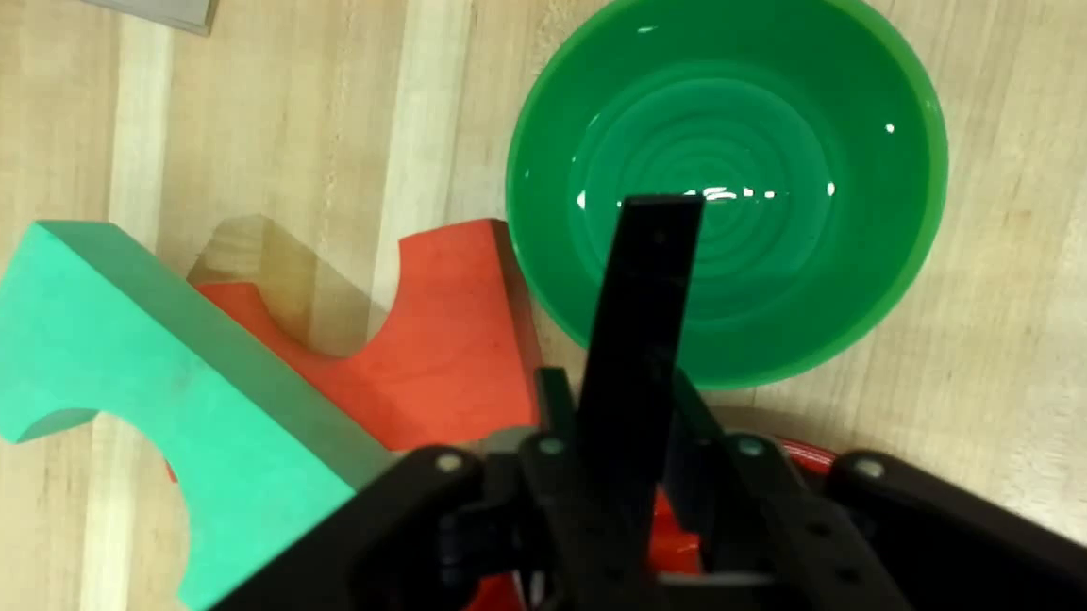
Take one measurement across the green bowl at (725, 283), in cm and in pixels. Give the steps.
Real span: about 12.2 cm
Edges: (507, 194), (944, 194)
Apparent span = 944 - 507 = 437 px
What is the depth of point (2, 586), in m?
0.358
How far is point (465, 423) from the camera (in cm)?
24.3
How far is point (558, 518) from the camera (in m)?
0.096
